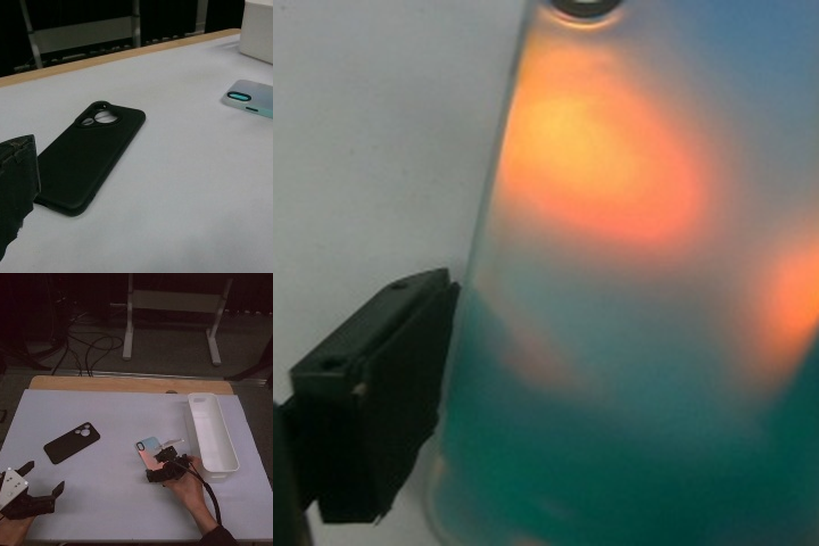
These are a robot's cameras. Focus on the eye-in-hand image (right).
How far is point (x=761, y=454) from the iridescent phone case located at (x=661, y=273) in cm?

3.5 cm

depth from camera for the iridescent phone case located at (x=661, y=273)
Answer in cm.

9.0 cm

Find the distance between point (x=761, y=454) and the camera. Answer in cm.

7.9 cm

From where this photo was taken, how far away is point (x=810, y=497) in cm?

7.7 cm

Between point (x=530, y=405) and point (x=530, y=481), what's the distance in cm?

1.2 cm

depth check: point (x=530, y=481) beyond point (x=330, y=455)? Reply YES or NO.

YES

